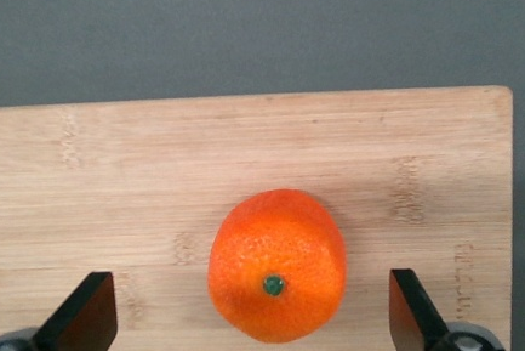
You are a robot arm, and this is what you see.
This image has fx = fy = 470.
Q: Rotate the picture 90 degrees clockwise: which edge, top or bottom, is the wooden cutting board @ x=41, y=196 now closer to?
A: top
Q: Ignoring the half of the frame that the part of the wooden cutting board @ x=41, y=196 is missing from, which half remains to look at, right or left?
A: left
